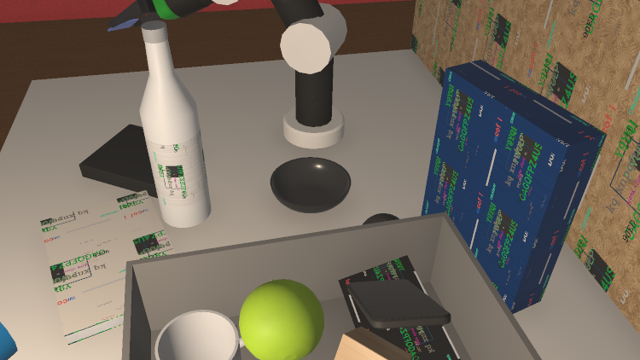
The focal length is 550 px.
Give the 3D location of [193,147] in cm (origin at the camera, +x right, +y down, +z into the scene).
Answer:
(-17.5, -4.5, 75.3)

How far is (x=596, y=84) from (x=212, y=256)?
0.53m

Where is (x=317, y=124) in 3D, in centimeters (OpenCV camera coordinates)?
(-0.6, -10.0, 98.4)

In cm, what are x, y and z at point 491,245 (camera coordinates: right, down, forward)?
(21.4, 8.2, 69.4)

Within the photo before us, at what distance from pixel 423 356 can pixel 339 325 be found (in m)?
0.15

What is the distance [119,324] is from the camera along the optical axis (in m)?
0.68

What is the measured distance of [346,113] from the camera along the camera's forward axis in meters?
1.09

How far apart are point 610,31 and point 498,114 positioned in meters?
0.19

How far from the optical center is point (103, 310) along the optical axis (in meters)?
0.68

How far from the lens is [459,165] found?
2.320 ft

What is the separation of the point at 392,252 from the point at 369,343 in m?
0.17

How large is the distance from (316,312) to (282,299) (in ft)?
0.12

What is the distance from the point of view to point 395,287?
1.938 ft

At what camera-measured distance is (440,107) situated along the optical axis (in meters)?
0.71

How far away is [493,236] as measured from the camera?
685mm

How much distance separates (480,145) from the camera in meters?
0.66

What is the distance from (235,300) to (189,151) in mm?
217

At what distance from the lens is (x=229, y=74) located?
1220 millimetres
